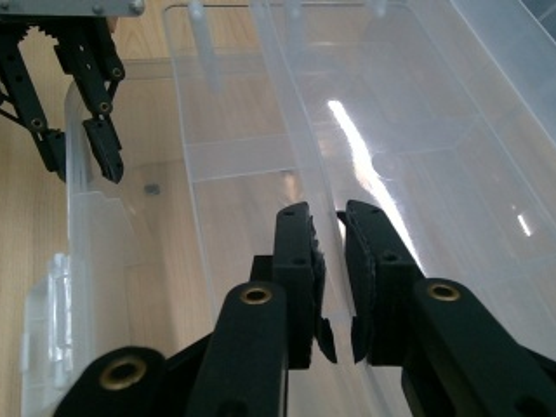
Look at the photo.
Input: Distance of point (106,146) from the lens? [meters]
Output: 0.237 m.
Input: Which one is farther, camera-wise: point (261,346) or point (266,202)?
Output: Point (266,202).
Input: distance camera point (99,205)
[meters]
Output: 0.212 m.
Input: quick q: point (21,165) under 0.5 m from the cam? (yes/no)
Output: Yes.
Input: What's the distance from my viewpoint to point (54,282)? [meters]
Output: 0.180 m.
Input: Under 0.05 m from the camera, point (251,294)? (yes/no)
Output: No.
